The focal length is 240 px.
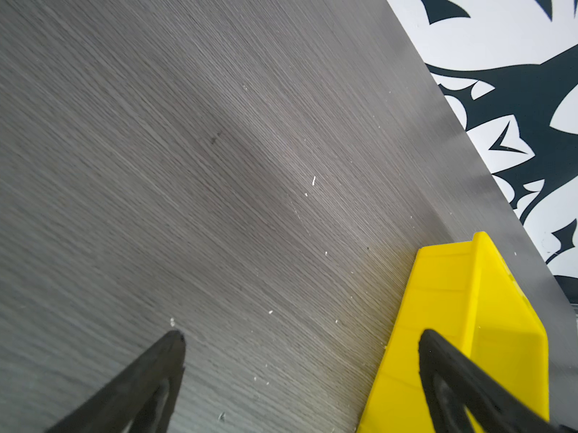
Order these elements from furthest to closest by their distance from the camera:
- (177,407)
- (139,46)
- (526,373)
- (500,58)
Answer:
(500,58) → (526,373) → (139,46) → (177,407)

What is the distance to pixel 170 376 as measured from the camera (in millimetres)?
87

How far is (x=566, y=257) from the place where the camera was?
0.619 m

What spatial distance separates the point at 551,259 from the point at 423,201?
59.2 centimetres

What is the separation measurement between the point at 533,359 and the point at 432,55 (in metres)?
0.475

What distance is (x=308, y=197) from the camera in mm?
234

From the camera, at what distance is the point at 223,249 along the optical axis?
18.0cm

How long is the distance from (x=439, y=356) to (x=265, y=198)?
15.6cm

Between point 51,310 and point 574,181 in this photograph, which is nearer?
point 51,310

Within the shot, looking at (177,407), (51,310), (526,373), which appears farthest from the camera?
(526,373)

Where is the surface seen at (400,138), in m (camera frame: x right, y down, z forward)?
(0.164, -0.108, 0.354)

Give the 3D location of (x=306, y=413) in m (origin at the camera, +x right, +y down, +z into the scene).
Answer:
(0.014, 0.143, 0.190)

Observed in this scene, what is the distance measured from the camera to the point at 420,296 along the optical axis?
0.262 metres

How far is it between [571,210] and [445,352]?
0.737 metres

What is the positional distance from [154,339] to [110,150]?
113mm

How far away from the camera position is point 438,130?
43.7 cm

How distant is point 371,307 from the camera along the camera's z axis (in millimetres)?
250

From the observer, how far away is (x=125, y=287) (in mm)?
144

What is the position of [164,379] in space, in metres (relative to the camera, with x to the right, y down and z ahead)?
(-0.042, 0.052, 0.084)

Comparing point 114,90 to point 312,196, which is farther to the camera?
point 312,196

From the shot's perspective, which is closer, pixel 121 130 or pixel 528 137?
pixel 121 130

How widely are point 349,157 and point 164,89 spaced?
0.630 ft

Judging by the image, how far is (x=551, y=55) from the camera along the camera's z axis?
1.269ft
